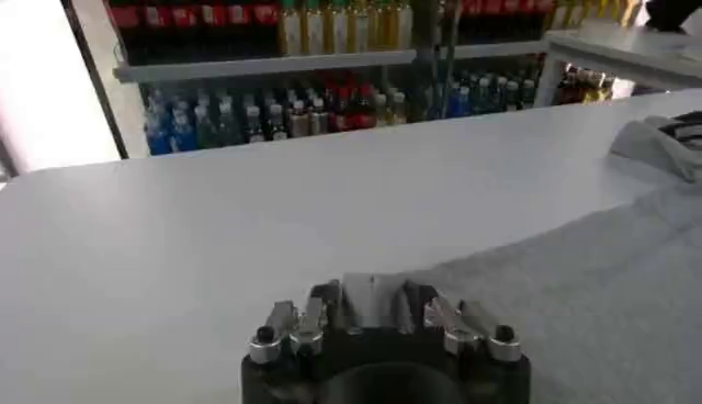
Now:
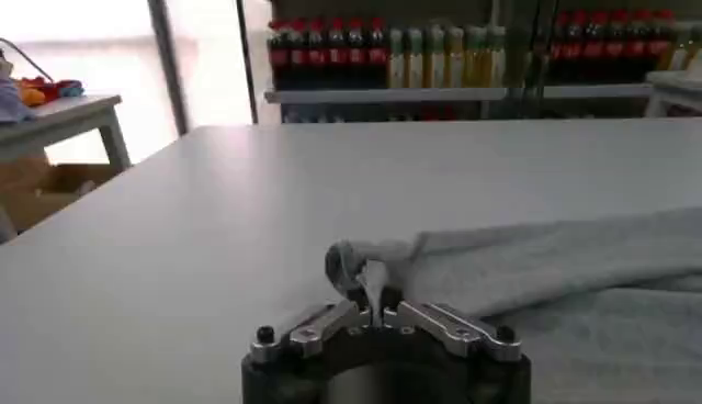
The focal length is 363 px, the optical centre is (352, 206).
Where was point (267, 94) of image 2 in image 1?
[117, 72]
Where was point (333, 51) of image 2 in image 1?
[207, 8]
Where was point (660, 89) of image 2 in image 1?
[556, 48]
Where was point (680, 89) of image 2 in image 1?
[577, 49]
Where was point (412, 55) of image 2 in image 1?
[310, 12]
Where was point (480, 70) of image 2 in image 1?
[387, 31]
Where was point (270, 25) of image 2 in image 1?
out of view
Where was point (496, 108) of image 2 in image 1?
[398, 71]
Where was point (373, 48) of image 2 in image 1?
[259, 4]
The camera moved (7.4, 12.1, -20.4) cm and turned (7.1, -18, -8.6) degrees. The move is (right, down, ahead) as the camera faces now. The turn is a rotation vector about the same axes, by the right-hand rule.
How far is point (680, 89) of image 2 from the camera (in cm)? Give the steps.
In image 1: (577, 49)
Lens distortion: small
With the camera's turn undone = (577, 49) rotated by (-7.1, 18, 8.6) degrees = (790, 114)
Disparity in x = 790 - 680 = 110 px
Pixels from centre = 790 - 352 = 438 px
Depth = (focal length * move right - pixels from centre * move ahead) / disparity = (363 * 7.4 - 438 * (-20.4)) / 110 = (2686.2 - (-8935.2)) / 110 = 11621.4 / 110 = 105.6 cm
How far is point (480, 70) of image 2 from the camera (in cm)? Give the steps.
In image 1: (387, 31)
Lens distortion: small
With the camera's turn undone = (387, 31) rotated by (-7.1, 18, 8.6) degrees = (529, 86)
Disparity in x = 529 - 480 = 49 px
Pixels from centre = 529 - 352 = 177 px
Depth = (focal length * move right - pixels from centre * move ahead) / disparity = (363 * 7.4 - 177 * (-20.4)) / 49 = (2686.2 - (-3610.8)) / 49 = 6297 / 49 = 128.5 cm
